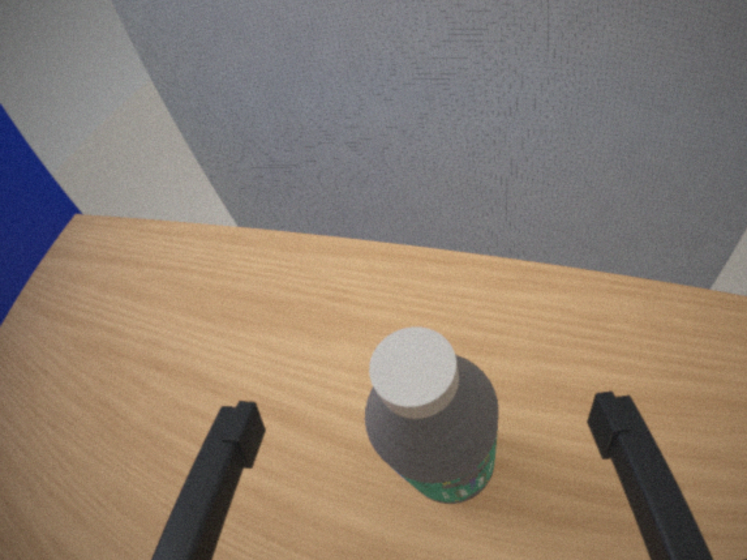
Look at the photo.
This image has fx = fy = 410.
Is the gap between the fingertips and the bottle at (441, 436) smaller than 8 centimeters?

Yes

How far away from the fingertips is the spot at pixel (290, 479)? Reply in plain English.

The separation between the fingertips and the spot at pixel (290, 479) measures 20.7 centimeters.

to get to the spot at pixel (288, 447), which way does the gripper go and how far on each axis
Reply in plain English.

Your fingertips get to the spot at pixel (288, 447) if you move the hand 10.1 centimeters to the left, 15.0 centimeters down and 11.2 centimeters forward.

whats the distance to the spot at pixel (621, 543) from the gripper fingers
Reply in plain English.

The distance from the fingertips to the spot at pixel (621, 543) is 20.4 centimeters.

